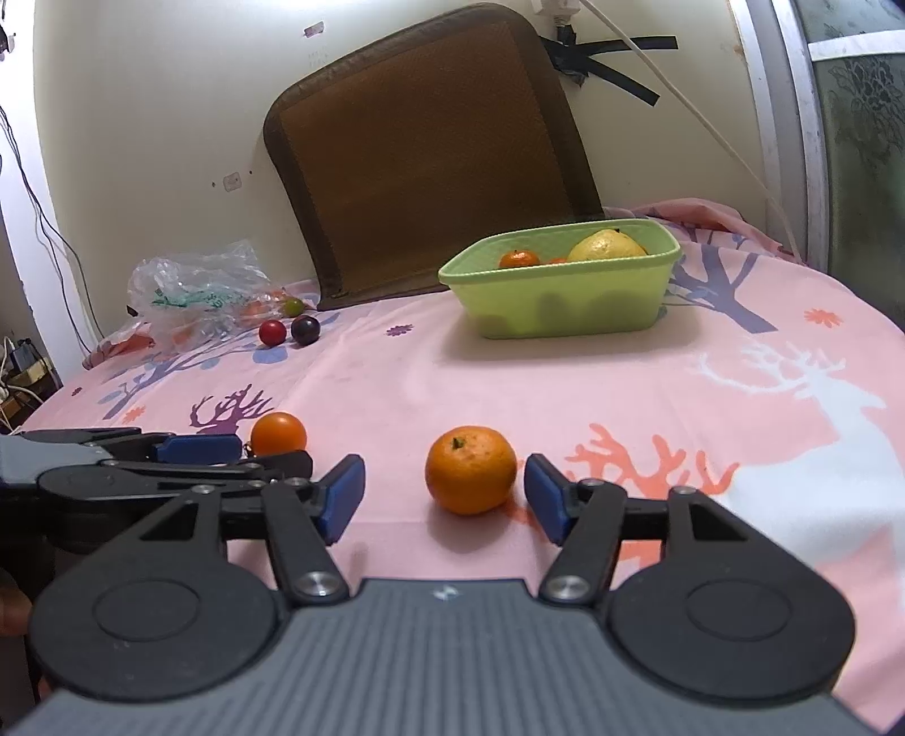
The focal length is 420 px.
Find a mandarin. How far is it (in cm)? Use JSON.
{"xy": [470, 470], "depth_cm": 15.1}
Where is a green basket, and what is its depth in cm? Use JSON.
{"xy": [566, 295], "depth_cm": 25.7}
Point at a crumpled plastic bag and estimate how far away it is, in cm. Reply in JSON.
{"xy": [198, 283], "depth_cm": 51.7}
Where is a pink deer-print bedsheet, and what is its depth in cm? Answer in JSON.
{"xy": [623, 385], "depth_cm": 21.0}
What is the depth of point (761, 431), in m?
0.148
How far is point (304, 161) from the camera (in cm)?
49.7
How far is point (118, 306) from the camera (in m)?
0.691
